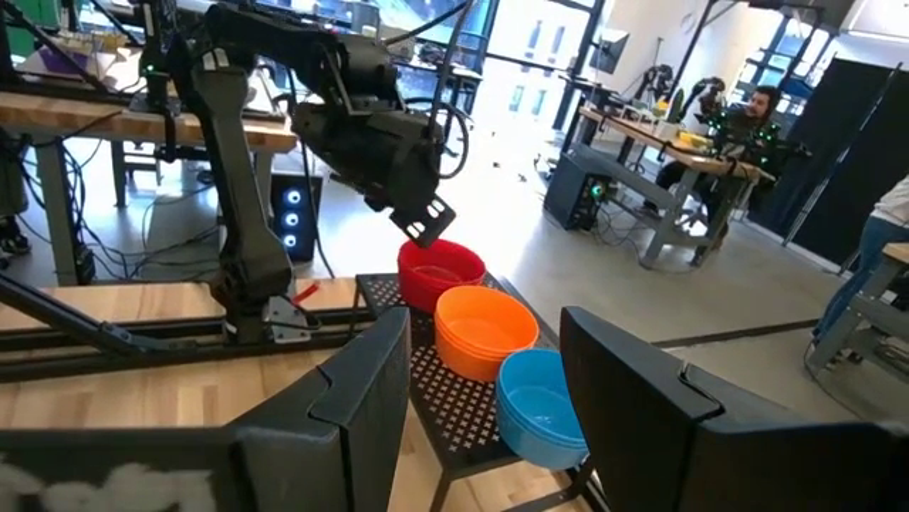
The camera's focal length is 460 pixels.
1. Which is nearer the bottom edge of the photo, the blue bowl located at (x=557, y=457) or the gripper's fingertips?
the blue bowl located at (x=557, y=457)
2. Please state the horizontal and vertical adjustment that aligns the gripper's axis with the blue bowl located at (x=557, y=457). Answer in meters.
right: 0.084 m, down: 0.261 m
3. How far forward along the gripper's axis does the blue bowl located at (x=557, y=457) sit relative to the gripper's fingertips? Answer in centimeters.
22.7 cm
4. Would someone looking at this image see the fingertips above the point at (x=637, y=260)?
no
